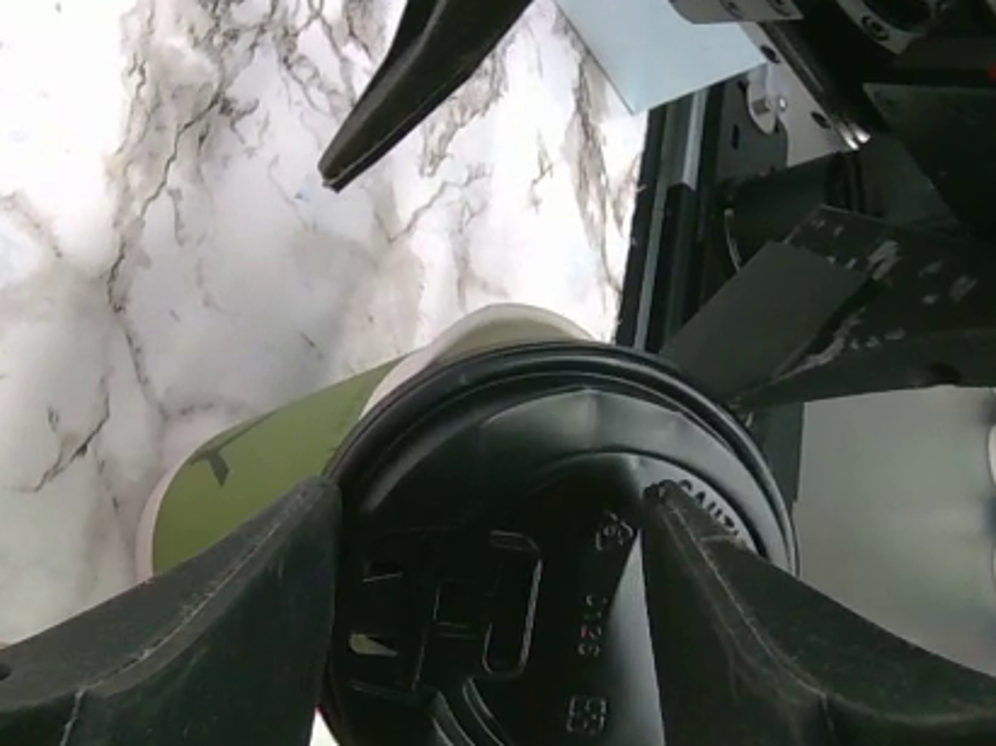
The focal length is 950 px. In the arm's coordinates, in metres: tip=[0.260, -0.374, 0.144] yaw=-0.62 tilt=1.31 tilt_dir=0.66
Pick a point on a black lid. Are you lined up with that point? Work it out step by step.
Black lid: pixel (488, 676)
Going straight down, the gripper lands at: (489, 504)
Offset right in the picture ≈ 0.005 m
Offset up in the picture ≈ -0.026 m
Picture right, in the arm's axes = (cos(yaw), sin(yaw)) = (cos(-0.62), sin(-0.62)) = (0.814, -0.581)
Picture up, in the arm's axes = (-sin(yaw), cos(yaw)) = (0.581, 0.814)
Move = offset right × picture right + offset up × picture up = 0.005 × (0.814, -0.581) + (-0.026) × (0.581, 0.814) = (-0.011, -0.024) m
Target = tip + move = (0.260, -0.374) + (-0.011, -0.024) = (0.249, -0.398) m
Length of the move = √((-0.011)² + (-0.024)²) = 0.026 m
Lined up (within 0.02 m)? 0.026 ≥ 0.02, so no
